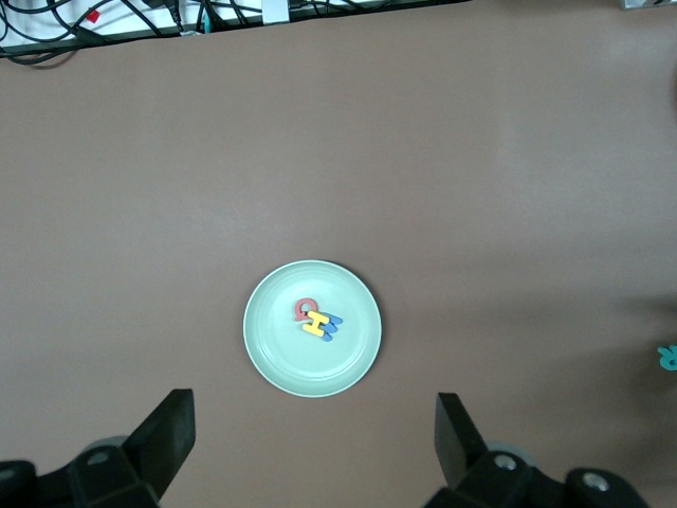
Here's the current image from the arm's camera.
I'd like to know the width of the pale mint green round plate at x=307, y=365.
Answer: About 19.9 cm.
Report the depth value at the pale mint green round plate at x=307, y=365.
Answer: About 61.0 cm.
